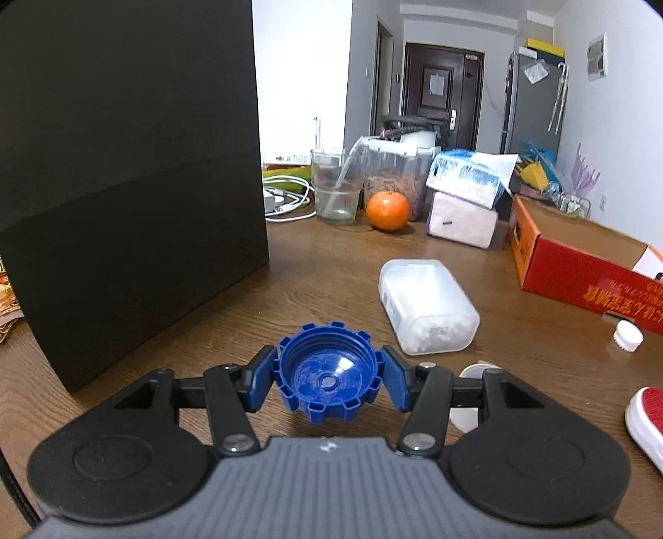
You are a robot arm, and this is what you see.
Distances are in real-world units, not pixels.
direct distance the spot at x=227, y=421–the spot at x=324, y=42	294.1 cm
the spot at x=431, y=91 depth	382.0 cm
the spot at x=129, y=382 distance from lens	18.5 cm
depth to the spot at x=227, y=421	6.9 cm
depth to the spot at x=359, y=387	13.8 cm
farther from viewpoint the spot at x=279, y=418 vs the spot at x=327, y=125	The spot at x=327, y=125
